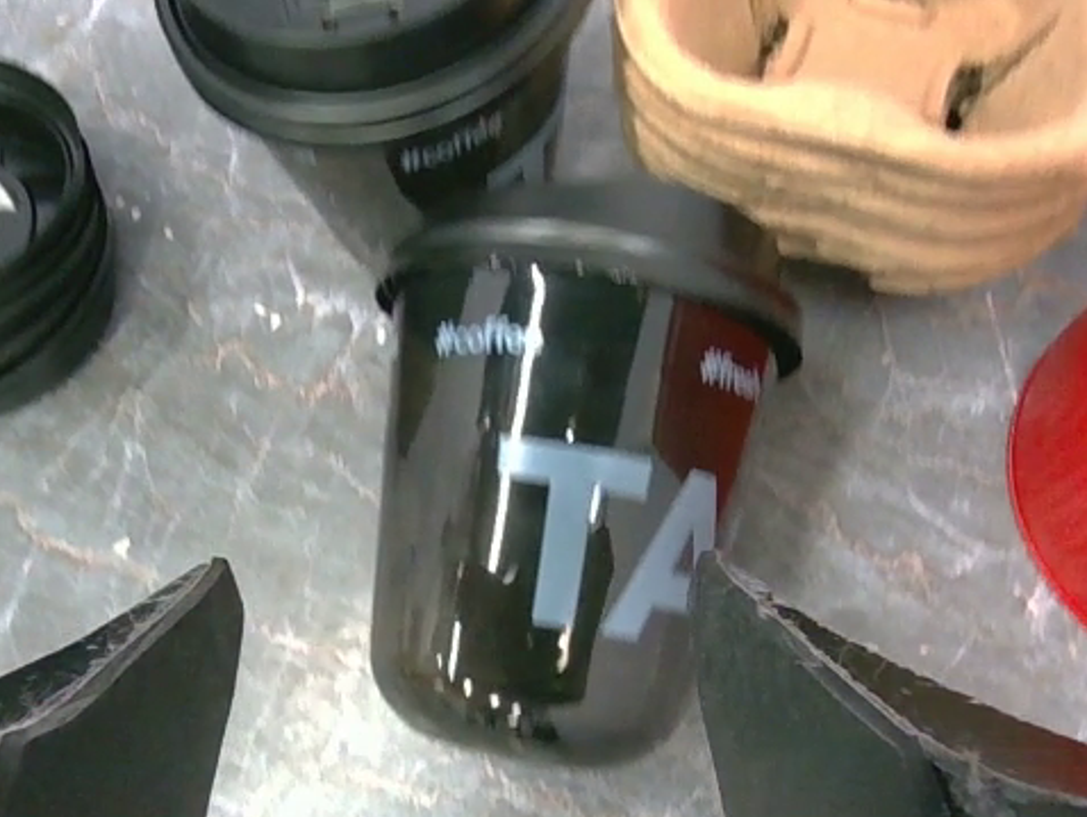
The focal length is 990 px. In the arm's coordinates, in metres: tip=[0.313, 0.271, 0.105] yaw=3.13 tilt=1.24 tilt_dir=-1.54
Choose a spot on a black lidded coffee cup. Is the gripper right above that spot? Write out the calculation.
Black lidded coffee cup: at (549, 526)
Where the gripper would land: (483, 619)
Error right in the image: about 0.012 m
Error up in the image: about 0.015 m
Image right, in the arm's axes = (cos(yaw), sin(yaw)) = (cos(3.13), sin(3.13)) = (-1.000, 0.012)
Image up, in the arm's axes = (-sin(yaw), cos(yaw)) = (-0.012, -1.000)
Move = error right * image right + error up * image up = 0.012 * (-1.000, 0.012) + 0.015 * (-0.012, -1.000) = (-0.012, -0.015) m
Goal = tip + move = (0.313, 0.271) + (-0.012, -0.015) = (0.301, 0.256) m
Length of the move = sqrt((-0.012)^2 + (-0.015)^2) = 0.019 m
Lined up (within 0.02 m)? 0.019 < 0.02, so yes
